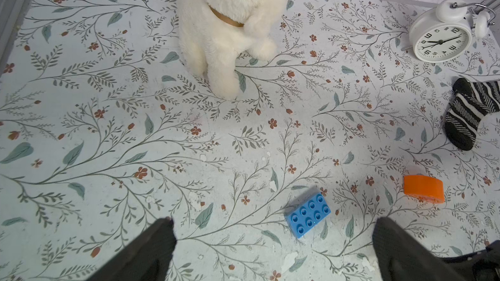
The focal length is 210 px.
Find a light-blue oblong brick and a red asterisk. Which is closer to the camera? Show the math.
Light-blue oblong brick: at (308, 214), depth ≈ 31.5 cm
Red asterisk: at (423, 188), depth ≈ 36.2 cm
Depths: 31.5 < 36.2
Answer: light-blue oblong brick
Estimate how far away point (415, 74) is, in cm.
48.9
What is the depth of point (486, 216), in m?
0.402
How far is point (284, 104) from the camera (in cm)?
38.5
